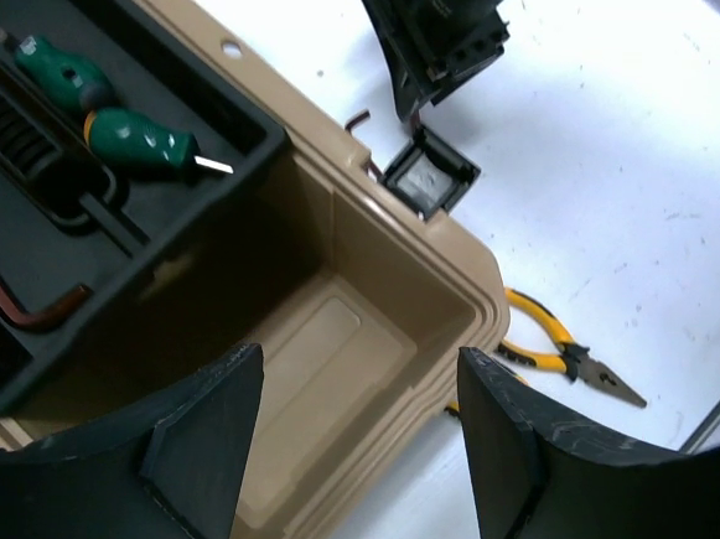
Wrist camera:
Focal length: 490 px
To tow the yellow-and-black pliers at (573,362) closer to the centre of the photo, which side of it should the rope be tied to, left or right? Left
A tray lid slides in from the camera's right side. Which is hidden last: the stubby dark green screwdriver at (124,136) or the yellow-and-black pliers at (573,362)? The stubby dark green screwdriver
If you index the photo as a matrix with rows counted from the top, does the yellow-and-black pliers at (573,362) sit in an earlier row than the stubby dark green screwdriver at (124,136)? No
Is there more horizontal room between the stubby dark green screwdriver at (124,136) and the right edge of the photo than between it and the left edge? Yes
